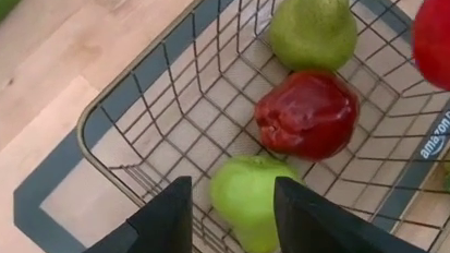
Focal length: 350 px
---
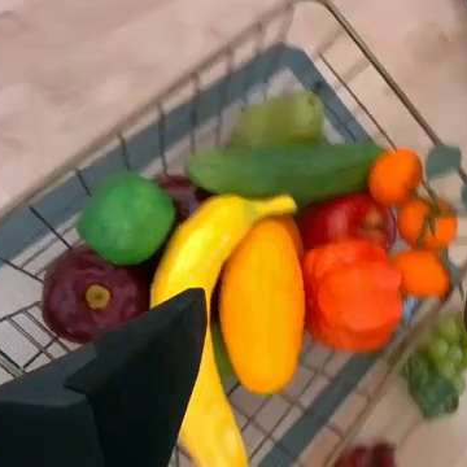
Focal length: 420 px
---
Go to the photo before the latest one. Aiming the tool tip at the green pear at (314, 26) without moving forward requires 3.3 inches to the right and 1.5 inches up.
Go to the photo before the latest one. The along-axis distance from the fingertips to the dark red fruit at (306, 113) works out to 6.6 inches.
